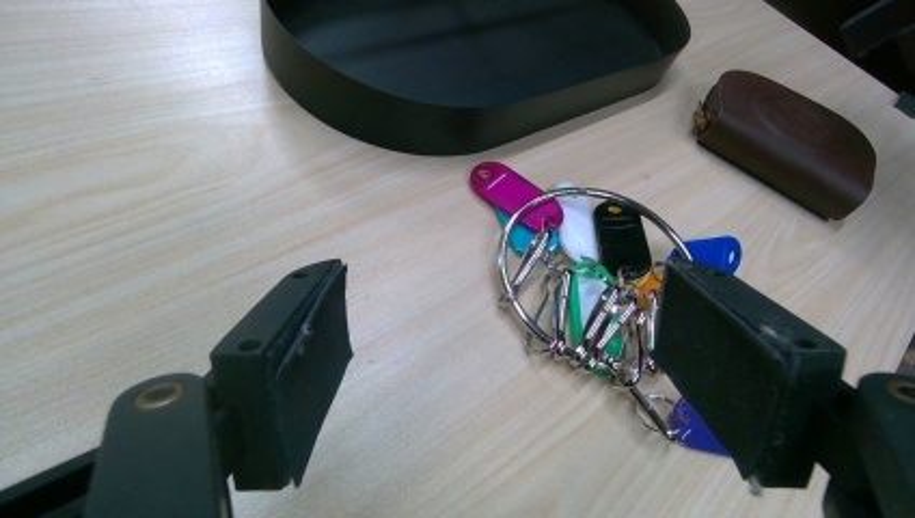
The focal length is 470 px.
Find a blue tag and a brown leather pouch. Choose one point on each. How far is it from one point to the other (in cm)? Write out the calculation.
Blue tag: at (693, 434), depth ≈ 17.1 cm
Brown leather pouch: at (782, 137), depth ≈ 27.6 cm
Gap in the image plane ≈ 17.3 cm
Depth gap = 27.6 - 17.1 = 10.5 cm
Distance = √(gap in the image plane² + depth gap²) = √(17.3² + 10.5²) = 20.2 cm
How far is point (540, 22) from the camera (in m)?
0.321
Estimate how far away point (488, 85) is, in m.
0.264
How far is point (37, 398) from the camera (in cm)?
12.6
